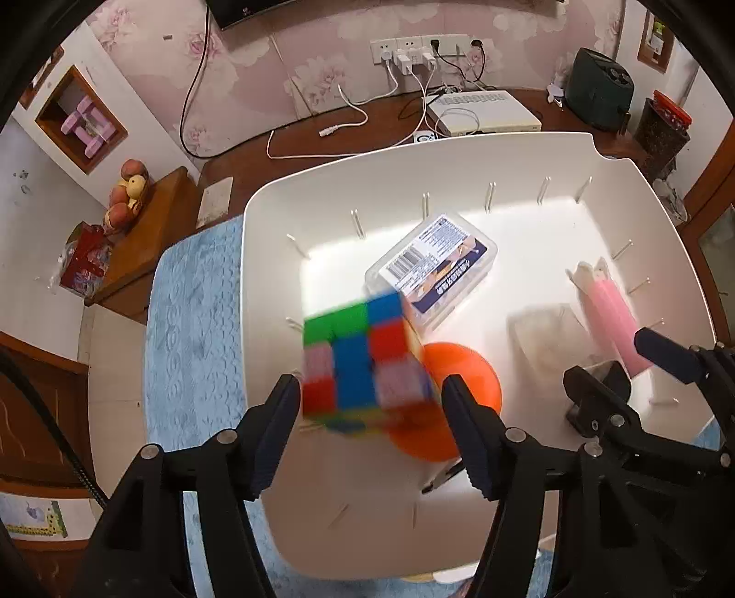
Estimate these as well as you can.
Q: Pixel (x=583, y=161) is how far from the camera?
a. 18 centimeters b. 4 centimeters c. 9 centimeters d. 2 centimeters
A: a. 18 centimeters
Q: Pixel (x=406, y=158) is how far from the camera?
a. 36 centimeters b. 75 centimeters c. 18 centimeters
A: c. 18 centimeters
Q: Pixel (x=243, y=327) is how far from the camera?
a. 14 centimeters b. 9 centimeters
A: a. 14 centimeters
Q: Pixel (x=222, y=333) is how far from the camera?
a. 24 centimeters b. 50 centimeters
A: a. 24 centimeters
